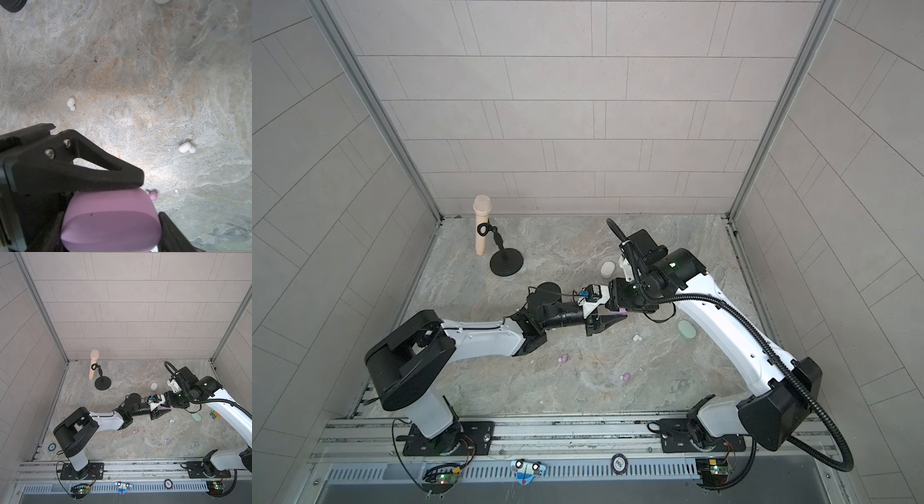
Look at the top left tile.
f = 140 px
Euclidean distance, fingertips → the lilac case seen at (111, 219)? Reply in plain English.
Distance from the fingertips to the lilac case seen at (111, 219): 1.9 cm.
